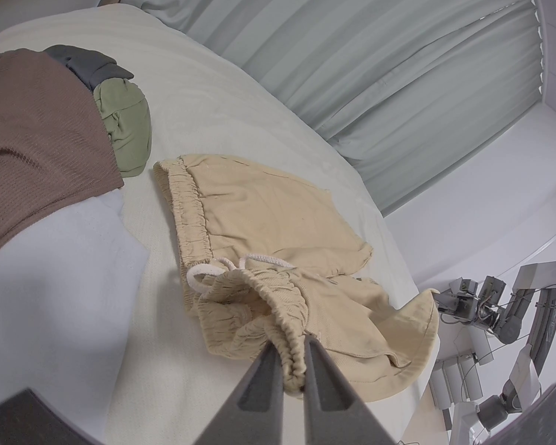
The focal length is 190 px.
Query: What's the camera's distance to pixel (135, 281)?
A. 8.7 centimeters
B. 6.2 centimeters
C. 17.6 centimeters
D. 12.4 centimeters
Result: D.
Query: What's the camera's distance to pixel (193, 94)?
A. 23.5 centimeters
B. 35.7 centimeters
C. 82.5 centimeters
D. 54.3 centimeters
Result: B.
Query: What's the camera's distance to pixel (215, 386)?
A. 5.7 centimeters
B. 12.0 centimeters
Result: B.
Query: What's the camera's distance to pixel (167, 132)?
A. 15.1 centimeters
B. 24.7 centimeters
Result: B.
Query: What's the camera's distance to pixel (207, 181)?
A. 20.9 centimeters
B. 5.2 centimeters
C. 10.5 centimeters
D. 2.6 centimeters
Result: A.
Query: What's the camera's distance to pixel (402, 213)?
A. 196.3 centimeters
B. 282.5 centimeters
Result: A.
